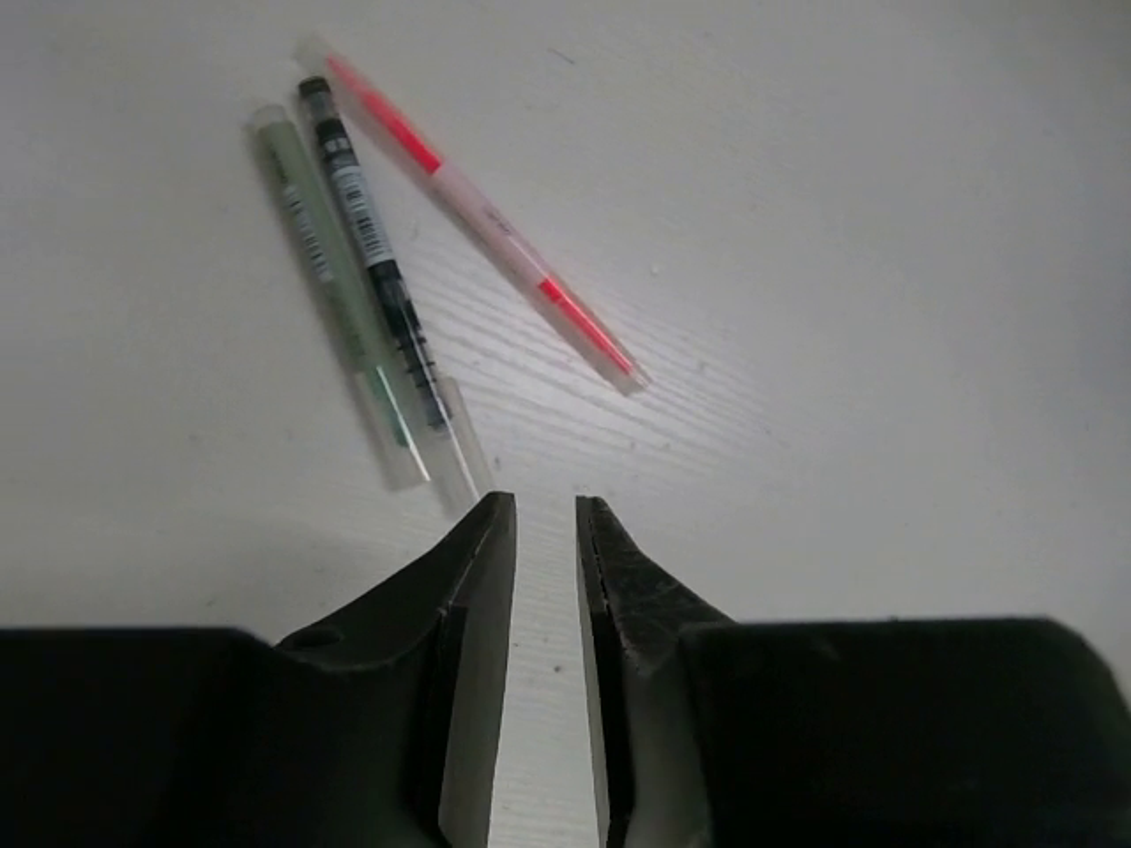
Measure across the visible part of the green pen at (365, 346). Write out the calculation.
Real span ≈ 11.9 cm
Edge pixels: (270, 104), (418, 481)
Span in pixels = √((418 − 270)² + (481 − 104)²) = 405 px
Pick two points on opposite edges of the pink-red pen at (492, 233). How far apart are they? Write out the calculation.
Real span ≈ 15.3 cm
Edge pixels: (307, 39), (639, 387)
Span in pixels = √((639 − 307)² + (387 − 39)²) = 481 px
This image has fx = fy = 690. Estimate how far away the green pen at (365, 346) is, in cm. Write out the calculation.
Depth = focal length × real span ÷ span in pixels = 690 × 11.9 ÷ 405 = 20.3 cm
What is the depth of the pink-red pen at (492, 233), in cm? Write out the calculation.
Depth = focal length × real span ÷ span in pixels = 690 × 15.3 ÷ 481 = 21.9 cm
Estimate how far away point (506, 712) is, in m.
0.23
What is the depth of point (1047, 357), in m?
0.35
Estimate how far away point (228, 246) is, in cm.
19.7
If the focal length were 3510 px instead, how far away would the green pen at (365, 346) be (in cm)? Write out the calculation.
Depth = focal length × real span ÷ span in pixels = 3510 × 11.9 ÷ 405 = 103.1 cm
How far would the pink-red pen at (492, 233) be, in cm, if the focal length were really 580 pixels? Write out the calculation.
Depth = focal length × real span ÷ span in pixels = 580 × 15.3 ÷ 481 = 18.4 cm
